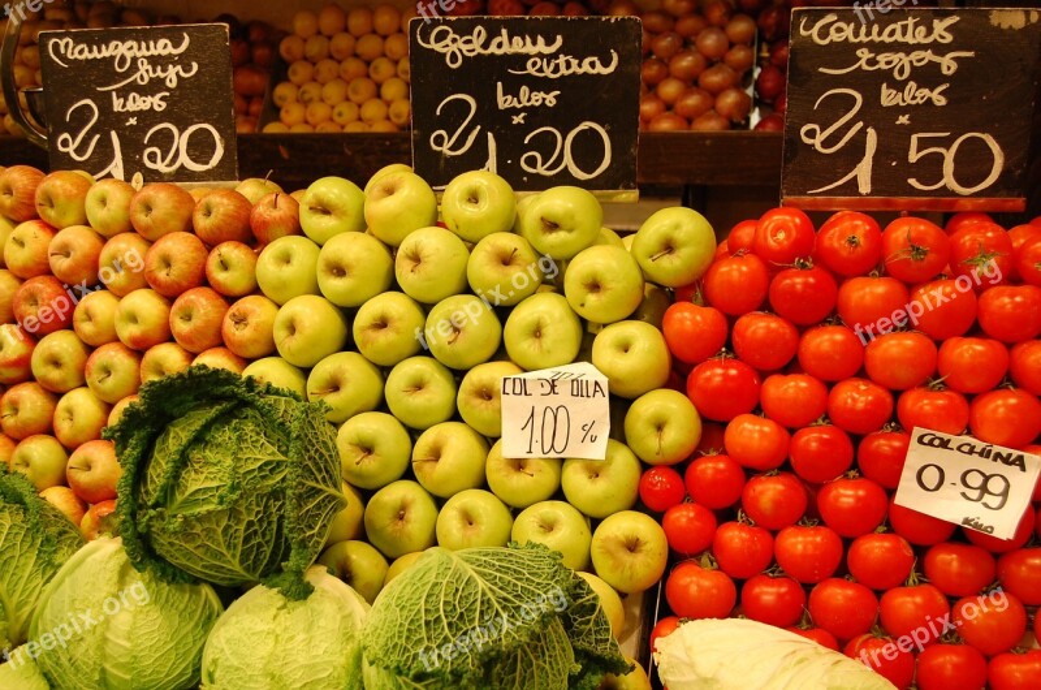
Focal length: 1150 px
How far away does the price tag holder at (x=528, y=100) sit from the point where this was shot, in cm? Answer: About 120.4 centimeters
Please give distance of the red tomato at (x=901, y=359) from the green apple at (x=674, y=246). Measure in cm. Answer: About 23.1 centimeters
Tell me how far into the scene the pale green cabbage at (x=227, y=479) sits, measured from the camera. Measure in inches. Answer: About 36.0 inches
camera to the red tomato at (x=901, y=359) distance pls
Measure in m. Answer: About 1.014 meters
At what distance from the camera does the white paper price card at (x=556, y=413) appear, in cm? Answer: About 108.7 centimeters
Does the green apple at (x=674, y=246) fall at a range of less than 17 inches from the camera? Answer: No
